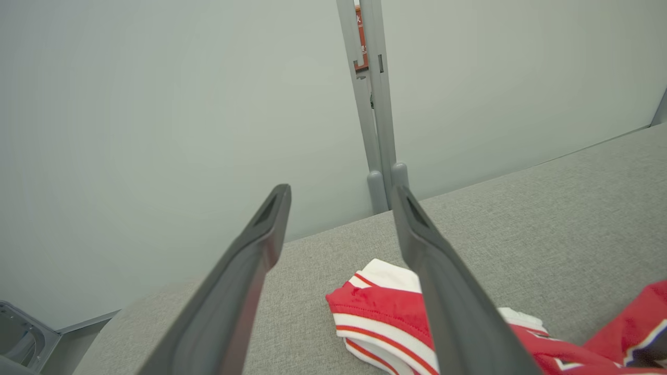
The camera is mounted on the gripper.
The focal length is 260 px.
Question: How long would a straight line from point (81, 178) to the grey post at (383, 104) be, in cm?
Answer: That's roughly 63.6cm.

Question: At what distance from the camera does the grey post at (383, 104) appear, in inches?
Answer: Roughly 21.4in from the viewpoint.

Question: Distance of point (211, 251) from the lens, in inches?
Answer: Estimated at 25.4in.

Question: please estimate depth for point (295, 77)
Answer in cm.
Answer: I'd estimate 48.1cm.

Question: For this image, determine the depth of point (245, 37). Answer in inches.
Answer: Somewhere near 17.0in.

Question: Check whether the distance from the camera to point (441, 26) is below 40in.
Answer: yes

